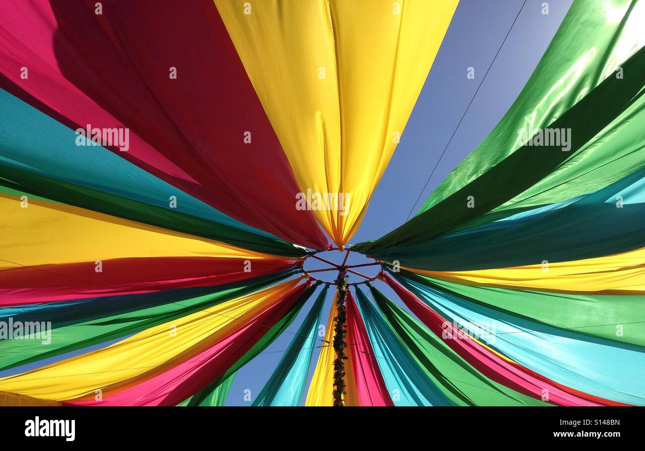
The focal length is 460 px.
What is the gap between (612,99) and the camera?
2145 millimetres

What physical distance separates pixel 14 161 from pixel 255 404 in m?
3.15

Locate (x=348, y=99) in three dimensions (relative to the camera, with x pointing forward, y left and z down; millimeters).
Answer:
(2334, -130, -639)

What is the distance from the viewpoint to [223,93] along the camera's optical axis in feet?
7.50

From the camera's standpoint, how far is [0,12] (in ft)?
6.64

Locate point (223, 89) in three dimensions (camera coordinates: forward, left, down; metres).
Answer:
(2.28, 0.49, -0.68)

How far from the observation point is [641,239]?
256cm

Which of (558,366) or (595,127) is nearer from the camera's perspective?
(595,127)

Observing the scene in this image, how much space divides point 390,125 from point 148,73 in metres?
1.23

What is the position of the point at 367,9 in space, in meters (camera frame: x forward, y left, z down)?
(2.13, -0.21, -1.00)

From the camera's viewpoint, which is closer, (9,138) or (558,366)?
(9,138)

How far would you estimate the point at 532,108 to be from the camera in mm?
2422

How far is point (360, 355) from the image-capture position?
4.29 m

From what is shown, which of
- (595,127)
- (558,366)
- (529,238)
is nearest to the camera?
(595,127)

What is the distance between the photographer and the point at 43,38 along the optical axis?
6.77ft

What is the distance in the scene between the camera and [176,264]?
2.88m

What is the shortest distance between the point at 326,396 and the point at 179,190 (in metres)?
3.04

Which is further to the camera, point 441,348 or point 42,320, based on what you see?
point 441,348

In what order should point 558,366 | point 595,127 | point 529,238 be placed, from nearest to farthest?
point 595,127 < point 529,238 < point 558,366

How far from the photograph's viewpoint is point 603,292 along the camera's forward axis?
120 inches

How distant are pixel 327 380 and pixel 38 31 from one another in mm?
3808

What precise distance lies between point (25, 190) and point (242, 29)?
4.83 ft

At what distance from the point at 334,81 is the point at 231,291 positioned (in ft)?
5.87
